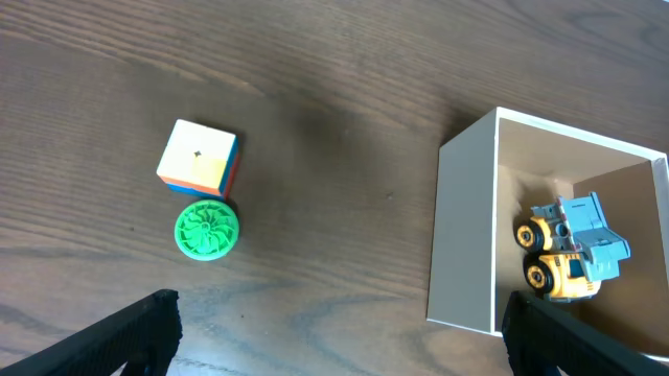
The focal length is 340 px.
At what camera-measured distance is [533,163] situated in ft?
1.242

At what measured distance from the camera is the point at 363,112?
37.7 cm

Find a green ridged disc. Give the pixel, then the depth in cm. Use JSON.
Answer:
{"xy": [205, 230], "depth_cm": 28.4}

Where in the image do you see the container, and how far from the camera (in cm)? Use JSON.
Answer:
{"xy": [466, 235], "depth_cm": 29.3}

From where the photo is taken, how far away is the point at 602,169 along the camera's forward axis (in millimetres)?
365

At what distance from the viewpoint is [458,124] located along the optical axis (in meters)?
0.401

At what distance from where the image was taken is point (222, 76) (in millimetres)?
351

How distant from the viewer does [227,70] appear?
0.354 metres

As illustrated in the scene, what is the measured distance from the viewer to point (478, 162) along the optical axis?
0.298 m

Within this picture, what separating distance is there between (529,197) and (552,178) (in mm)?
44

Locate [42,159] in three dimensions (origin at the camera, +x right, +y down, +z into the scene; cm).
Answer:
(-25.8, -2.5, 29.4)

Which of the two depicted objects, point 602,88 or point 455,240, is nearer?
point 455,240

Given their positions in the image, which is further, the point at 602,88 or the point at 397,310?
the point at 602,88

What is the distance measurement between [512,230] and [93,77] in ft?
1.509

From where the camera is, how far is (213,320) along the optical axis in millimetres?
292

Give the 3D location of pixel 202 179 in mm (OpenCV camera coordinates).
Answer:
(-108, -7, 271)

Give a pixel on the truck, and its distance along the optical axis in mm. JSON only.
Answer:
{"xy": [570, 251], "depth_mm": 323}

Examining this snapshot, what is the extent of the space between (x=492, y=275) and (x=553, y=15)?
44.3cm

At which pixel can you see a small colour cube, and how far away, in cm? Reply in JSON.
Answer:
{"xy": [199, 158], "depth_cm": 27.4}

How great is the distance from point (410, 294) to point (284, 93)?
24.4 cm
